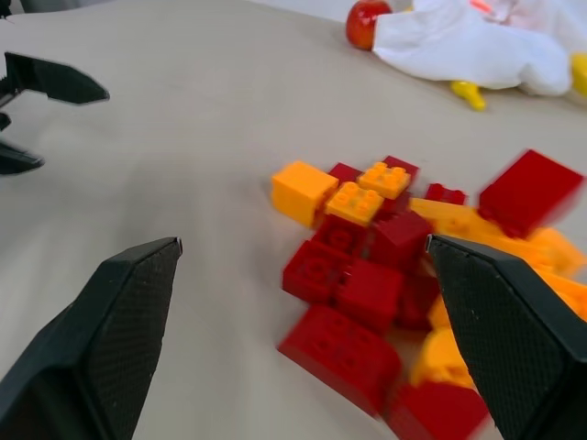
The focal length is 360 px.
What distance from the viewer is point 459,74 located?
1.571 ft

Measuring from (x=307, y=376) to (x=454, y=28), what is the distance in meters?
0.515

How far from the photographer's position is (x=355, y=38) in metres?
0.553

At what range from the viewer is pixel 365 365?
16.6 centimetres

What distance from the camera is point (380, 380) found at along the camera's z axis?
162 millimetres

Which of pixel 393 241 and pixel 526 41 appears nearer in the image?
pixel 393 241

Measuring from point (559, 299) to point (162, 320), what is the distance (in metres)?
0.084

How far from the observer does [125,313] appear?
0.066 metres

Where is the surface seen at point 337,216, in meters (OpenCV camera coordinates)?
(0.032, -0.002, 0.240)

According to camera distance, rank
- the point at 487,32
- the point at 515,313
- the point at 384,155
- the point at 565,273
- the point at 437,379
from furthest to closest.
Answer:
the point at 487,32
the point at 384,155
the point at 565,273
the point at 437,379
the point at 515,313

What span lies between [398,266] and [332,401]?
0.262ft

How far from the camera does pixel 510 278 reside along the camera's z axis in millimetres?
69

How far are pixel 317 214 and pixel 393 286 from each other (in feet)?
0.289

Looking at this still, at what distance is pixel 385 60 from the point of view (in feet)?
1.733

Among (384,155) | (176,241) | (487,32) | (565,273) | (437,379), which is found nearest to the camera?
(176,241)

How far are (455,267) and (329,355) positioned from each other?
0.323 feet

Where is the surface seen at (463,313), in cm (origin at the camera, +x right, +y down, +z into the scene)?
(4.1, 2.2, 8.5)

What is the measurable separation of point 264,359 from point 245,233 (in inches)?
3.84

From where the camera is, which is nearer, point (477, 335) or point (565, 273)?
point (477, 335)

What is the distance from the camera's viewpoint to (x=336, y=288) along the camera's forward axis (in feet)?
0.637

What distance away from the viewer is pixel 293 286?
0.211 meters

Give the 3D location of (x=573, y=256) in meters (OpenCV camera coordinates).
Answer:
(0.168, 0.022, 0.211)

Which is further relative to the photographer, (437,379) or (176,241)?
(437,379)
